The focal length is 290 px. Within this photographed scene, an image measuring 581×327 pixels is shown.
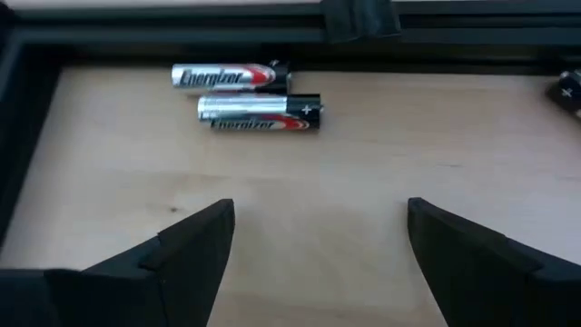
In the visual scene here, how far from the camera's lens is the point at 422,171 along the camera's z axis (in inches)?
4.35

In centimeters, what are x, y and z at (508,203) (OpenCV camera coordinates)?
(7.7, 1.3, 10.4)

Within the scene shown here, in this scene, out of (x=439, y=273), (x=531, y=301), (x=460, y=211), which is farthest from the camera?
(x=460, y=211)

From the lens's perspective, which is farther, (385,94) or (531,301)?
(385,94)

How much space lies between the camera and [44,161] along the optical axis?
0.128 meters

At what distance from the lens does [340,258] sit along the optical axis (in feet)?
0.348

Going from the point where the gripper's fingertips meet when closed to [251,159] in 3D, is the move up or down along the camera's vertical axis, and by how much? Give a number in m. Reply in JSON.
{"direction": "up", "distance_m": 0.022}

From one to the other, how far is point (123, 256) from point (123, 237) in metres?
0.060

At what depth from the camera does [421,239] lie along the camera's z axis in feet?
0.309

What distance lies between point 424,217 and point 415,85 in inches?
2.22

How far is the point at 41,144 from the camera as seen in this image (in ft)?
0.428

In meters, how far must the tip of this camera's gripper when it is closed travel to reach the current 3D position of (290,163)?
0.025

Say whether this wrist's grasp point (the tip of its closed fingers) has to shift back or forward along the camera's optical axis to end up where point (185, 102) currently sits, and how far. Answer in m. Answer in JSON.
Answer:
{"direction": "forward", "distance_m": 0.019}

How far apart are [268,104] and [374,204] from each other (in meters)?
0.055

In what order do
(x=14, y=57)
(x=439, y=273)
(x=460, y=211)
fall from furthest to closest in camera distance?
(x=14, y=57), (x=460, y=211), (x=439, y=273)

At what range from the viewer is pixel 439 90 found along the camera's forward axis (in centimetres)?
11.8

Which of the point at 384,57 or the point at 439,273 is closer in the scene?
the point at 439,273

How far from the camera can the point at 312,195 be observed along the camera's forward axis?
11.3 centimetres

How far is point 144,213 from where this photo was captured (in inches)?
4.64

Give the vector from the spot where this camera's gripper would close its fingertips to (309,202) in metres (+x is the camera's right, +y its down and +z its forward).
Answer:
(-0.004, -0.005, 0.003)

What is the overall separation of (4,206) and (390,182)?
15.8 cm

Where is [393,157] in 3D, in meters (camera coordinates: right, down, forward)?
(0.039, -0.003, 0.113)

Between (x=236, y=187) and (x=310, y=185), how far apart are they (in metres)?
0.029

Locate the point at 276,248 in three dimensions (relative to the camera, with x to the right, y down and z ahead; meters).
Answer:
(-0.006, 0.030, 0.109)

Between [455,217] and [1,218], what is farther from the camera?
[1,218]

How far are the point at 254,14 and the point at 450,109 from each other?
0.282 feet

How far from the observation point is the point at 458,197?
107 millimetres
